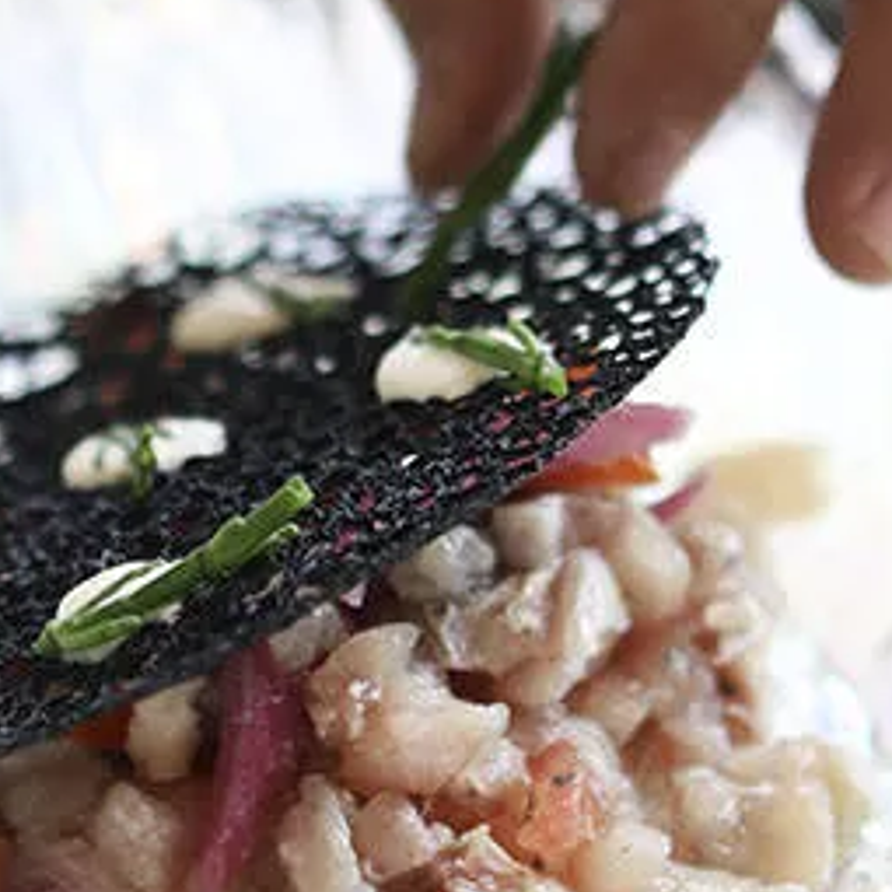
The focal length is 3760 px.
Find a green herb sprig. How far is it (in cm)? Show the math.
Location: (498, 169)
Edges: (407, 313), (589, 33)
Size in pixels = √((589 - 407)² + (313 - 33)²) = 334 px
Real size ≈ 3.6 cm
Distance = focal length · real size / size in pixels = 3760 · 3.6 / 334 = 40.5 cm
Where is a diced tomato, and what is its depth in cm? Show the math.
Location: (596, 473)
Edges: (522, 487), (655, 466)
Size in pixels = √((655 - 522)² + (487 - 466)²) = 135 px
Real size ≈ 1.4 cm
Distance = focal length · real size / size in pixels = 3760 · 1.4 / 135 = 39.0 cm
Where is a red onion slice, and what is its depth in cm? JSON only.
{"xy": [246, 771], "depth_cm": 35.2}
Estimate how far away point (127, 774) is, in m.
0.359
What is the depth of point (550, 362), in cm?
36.0
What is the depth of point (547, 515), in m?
0.372
